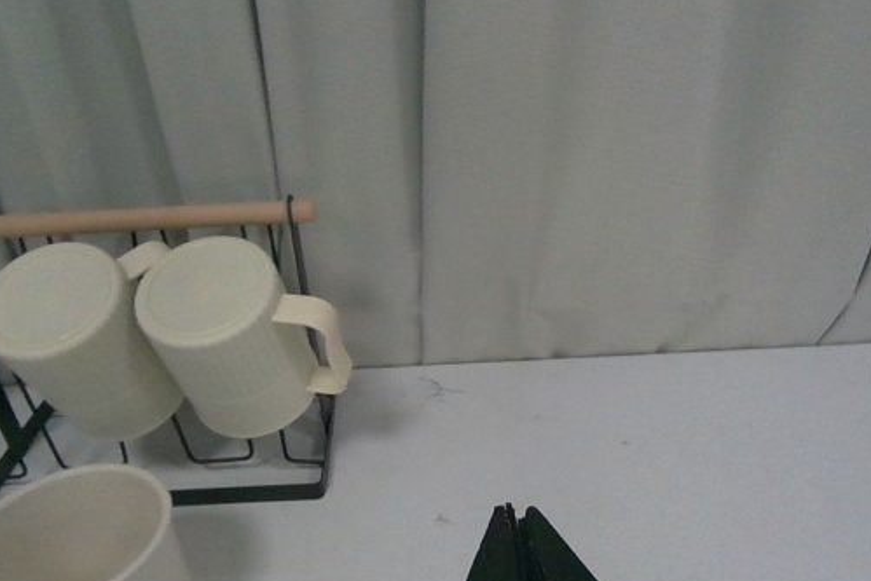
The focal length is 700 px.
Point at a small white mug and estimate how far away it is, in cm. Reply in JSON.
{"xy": [219, 320], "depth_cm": 35.0}
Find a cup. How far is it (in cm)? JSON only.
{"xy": [68, 573], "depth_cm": 36.5}
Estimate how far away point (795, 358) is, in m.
0.578
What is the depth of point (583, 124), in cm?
45.2
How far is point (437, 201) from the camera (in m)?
0.475
